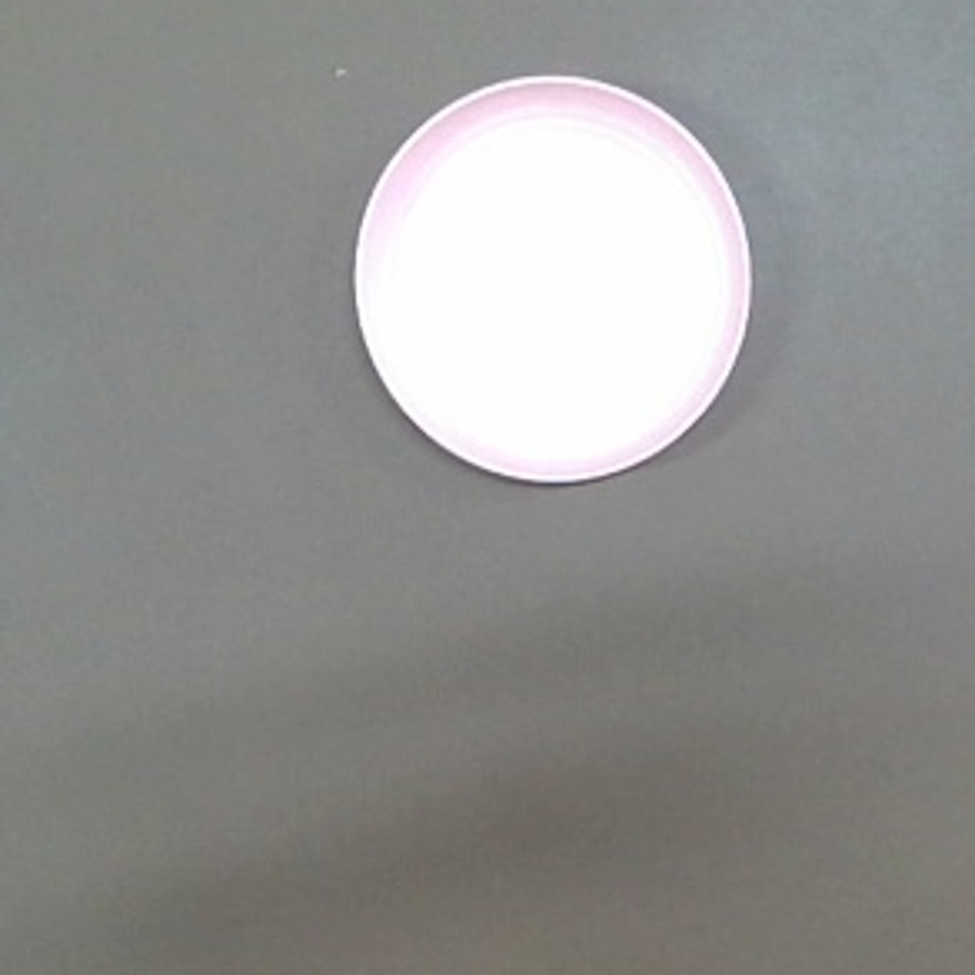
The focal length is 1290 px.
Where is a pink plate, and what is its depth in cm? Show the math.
Pixel: (554, 251)
Edge pixels: (552, 78), (552, 480)
Size in the image = 480 - 78 = 402 px
Actual size ≈ 19.7 cm
Depth = focal length × actual size / size in the image = 1290 × 19.7 / 402 = 63.2 cm
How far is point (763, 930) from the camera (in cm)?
73.1
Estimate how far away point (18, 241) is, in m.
0.667
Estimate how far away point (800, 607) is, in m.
0.695
